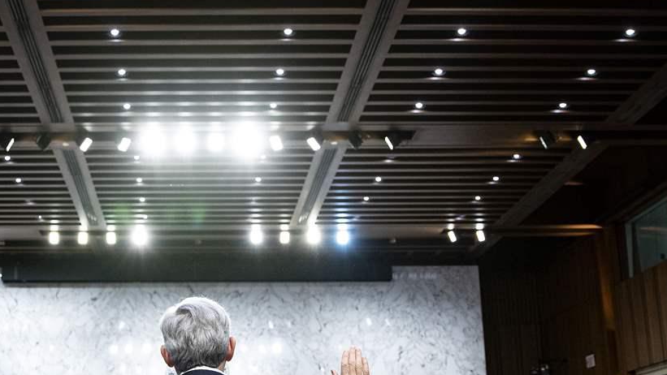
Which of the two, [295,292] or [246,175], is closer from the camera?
[246,175]

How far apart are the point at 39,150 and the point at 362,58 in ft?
13.4

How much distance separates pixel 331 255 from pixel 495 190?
410 centimetres

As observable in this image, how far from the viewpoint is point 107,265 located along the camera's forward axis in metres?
16.0

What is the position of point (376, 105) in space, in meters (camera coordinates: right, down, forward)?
(0.45, -0.89, 10.32)

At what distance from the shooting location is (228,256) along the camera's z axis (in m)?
16.5

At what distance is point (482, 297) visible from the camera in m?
17.2

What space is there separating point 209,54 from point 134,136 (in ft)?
7.13

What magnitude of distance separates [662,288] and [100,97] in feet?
27.7

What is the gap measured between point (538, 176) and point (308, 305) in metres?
5.30

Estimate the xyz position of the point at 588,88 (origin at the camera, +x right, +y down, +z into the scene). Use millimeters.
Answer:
(2666, -1032, 10230)

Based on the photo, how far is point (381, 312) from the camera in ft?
54.3

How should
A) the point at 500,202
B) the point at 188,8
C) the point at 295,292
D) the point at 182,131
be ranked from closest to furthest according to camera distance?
the point at 188,8, the point at 182,131, the point at 500,202, the point at 295,292

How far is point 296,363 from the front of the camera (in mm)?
15955

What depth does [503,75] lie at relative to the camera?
983cm

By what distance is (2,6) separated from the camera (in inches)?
305

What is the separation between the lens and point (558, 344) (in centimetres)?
1660

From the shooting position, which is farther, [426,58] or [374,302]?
[374,302]

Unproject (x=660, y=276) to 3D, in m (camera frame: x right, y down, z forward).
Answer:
(4.60, 1.30, 13.58)

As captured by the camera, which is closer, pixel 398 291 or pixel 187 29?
pixel 187 29

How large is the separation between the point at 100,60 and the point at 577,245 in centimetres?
1001

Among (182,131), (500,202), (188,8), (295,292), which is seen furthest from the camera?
(295,292)

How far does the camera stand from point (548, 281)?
17.2 metres
